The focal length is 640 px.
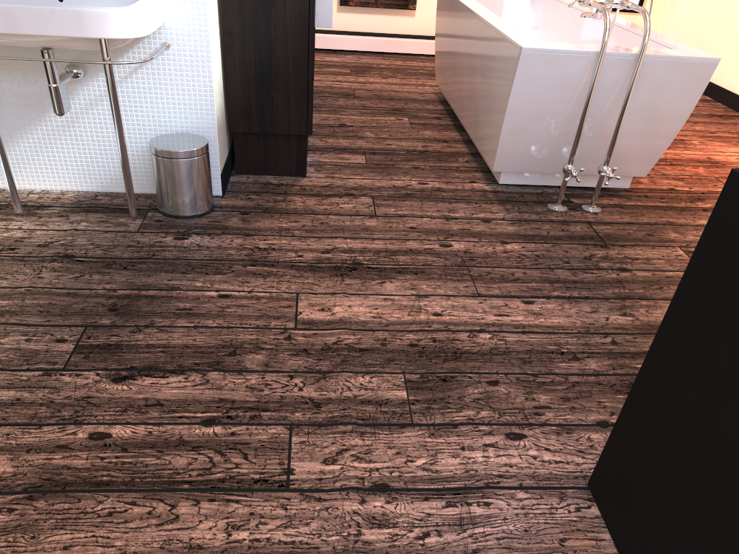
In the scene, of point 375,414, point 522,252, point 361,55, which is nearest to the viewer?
point 375,414

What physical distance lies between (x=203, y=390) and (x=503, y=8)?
12.0 feet

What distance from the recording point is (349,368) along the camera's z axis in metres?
1.78

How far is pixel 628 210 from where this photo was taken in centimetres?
287

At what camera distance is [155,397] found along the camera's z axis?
5.33 ft

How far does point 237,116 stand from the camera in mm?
2773

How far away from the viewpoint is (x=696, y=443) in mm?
1064

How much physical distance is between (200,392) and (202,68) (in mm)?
1368

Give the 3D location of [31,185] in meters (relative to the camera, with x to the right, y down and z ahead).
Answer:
(-1.40, -0.48, 2.64)

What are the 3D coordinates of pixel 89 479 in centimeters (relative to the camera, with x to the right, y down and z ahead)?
(-61, 39, 140)

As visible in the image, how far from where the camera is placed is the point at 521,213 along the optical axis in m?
2.77

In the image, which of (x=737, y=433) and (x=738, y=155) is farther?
(x=738, y=155)

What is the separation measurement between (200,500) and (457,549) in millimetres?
552

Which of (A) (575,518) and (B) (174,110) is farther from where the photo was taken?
(B) (174,110)

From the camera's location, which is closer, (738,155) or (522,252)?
(522,252)

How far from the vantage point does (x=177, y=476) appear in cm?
142

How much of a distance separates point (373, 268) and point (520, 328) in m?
0.57

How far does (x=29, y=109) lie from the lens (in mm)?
2458

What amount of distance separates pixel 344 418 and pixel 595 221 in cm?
167

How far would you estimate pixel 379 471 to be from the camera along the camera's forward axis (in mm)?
1471

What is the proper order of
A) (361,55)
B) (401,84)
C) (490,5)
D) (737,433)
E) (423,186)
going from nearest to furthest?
(737,433), (423,186), (490,5), (401,84), (361,55)

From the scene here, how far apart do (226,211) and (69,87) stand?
73cm

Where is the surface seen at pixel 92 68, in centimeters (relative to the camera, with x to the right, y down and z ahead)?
(-103, -88, 239)
